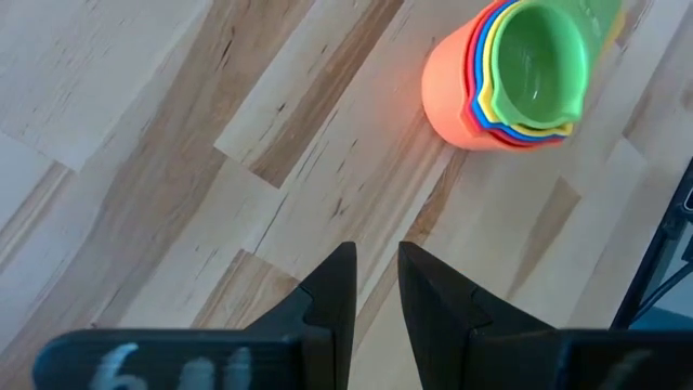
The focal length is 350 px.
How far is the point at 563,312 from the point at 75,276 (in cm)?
34.5

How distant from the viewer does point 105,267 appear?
7.10 inches

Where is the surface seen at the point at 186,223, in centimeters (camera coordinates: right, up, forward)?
(-8.9, -1.4, 19.2)

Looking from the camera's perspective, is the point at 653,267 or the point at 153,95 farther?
the point at 653,267

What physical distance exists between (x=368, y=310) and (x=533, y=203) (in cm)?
15.5

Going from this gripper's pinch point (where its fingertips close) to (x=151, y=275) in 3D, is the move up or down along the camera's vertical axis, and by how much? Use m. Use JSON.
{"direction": "down", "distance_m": 0.023}

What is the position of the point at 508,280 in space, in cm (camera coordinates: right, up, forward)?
(12.3, -6.3, 27.0)

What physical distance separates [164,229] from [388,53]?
170mm

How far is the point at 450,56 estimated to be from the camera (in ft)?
0.637

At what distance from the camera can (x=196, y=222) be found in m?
0.194

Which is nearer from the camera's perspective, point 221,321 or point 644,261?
point 221,321

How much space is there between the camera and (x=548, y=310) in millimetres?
286

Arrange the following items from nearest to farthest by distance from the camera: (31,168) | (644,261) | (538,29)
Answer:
(31,168) < (538,29) < (644,261)

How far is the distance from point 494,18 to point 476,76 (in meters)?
0.031

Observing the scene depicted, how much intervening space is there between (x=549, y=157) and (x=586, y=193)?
5.2cm

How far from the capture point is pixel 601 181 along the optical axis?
0.977 feet

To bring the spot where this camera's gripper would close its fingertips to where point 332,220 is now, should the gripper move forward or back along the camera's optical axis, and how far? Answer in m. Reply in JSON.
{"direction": "forward", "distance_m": 0.111}

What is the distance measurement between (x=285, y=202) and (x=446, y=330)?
0.154m

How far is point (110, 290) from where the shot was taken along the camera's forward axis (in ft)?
0.596

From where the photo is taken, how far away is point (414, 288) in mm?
87

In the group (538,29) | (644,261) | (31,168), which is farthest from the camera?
(644,261)

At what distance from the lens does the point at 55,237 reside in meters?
0.172

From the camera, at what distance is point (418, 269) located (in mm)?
84

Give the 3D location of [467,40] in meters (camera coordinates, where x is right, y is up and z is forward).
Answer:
(0.062, 0.082, 0.182)

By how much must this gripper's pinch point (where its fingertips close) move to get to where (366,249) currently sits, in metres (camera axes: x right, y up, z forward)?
(0.001, -0.014, 0.119)

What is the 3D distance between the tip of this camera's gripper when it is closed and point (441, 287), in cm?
3.6

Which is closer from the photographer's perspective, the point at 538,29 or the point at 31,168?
the point at 31,168
